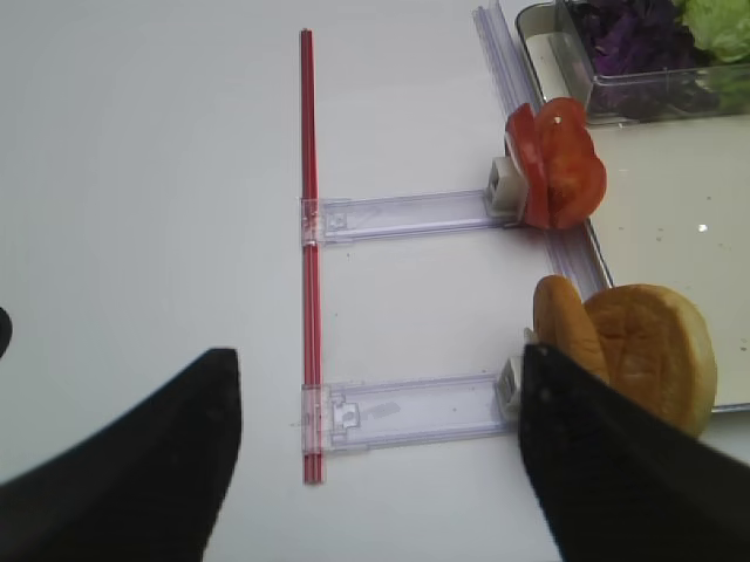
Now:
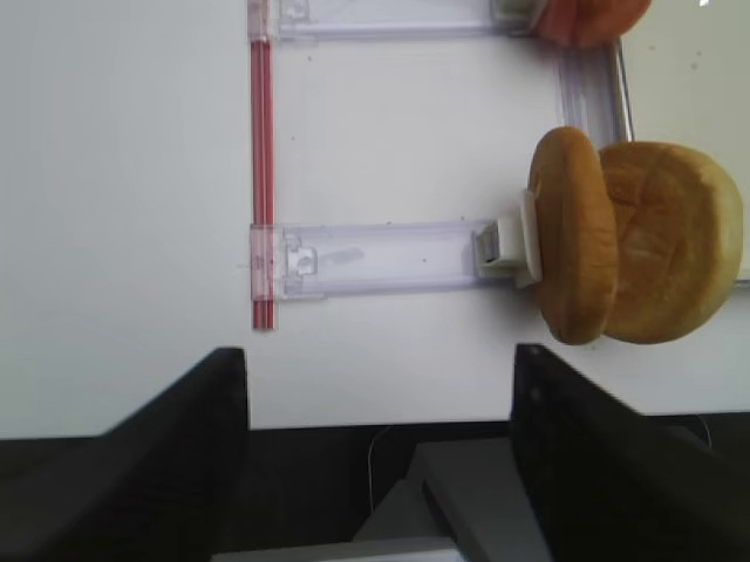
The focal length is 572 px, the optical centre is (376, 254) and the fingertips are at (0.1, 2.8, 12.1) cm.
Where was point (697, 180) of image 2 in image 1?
[663, 305]
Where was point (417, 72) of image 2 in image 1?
[434, 258]
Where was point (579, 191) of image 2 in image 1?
[563, 313]
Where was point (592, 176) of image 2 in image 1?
[571, 301]
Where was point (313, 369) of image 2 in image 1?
[360, 518]
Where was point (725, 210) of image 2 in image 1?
[690, 324]
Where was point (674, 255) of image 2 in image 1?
[662, 371]
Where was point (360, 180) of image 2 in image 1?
[393, 344]
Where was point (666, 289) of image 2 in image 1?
[662, 402]
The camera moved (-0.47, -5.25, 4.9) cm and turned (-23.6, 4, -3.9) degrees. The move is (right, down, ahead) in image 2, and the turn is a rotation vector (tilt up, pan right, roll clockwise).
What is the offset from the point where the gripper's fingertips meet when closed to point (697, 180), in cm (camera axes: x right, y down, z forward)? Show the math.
Same point in image 1: (663, 305)
Lens distortion: small
With the camera's turn undone = (663, 305) rotated by (23.6, -4, 3.9) degrees = (629, 84)
Shift in y = 84 − 180 = -96 px
Pixels from centre = 84 − 254 = -170 px
Depth = (focal length × move down − pixels from centre × move ahead) ÷ shift = (572 × (-5.25) − (-170) × 4.9) ÷ (-96) = (-3003 − (-833)) ÷ (-96) = -2170 ÷ (-96) = 22.6 cm
Right of the camera ≈ 12.5 cm
Down from the camera ≈ -2.9 cm
Offset = (right, down, depth) − fingertips = (12.5, -2.9, 22.6) − (0.1, 2.8, 12.1) = (12.4, -5.7, 10.5) cm
Would closing now pinch that exact spot? no
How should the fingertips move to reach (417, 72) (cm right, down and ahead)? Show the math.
Same point in image 1: (434, 258)
Lens distortion: small
With the camera's turn undone = (434, 258) rotated by (23.6, -4, 3.9) degrees = (405, 13)
Shift in y = 13 − 72 = -59 px
Pixels from centre = 13 − 254 = -241 px
Depth = (focal length × move down − pixels from centre × move ahead) ÷ shift = (572 × (-5.25) − (-241) × 4.9) ÷ (-59) = (-3003 − (-1180.9)) ÷ (-59) = -1822.1 ÷ (-59) = 30.9 cm
Right of the camera = (x − centre x) × depth ÷ focal length = (417 − 376) × 30.9 ÷ 572 = 2.2 cm
Down from the camera = (y − centre y) × depth ÷ focal length = (72 − 254) × 30.9 ÷ 572 = -9.8 cm
Offset = (right, down, depth) − fingertips = (2.2, -9.8, 30.9) − (0.1, 2.8, 12.1) = (2.1, -12.6, 18.8) cm
Would closing now pinch that exact spot? no
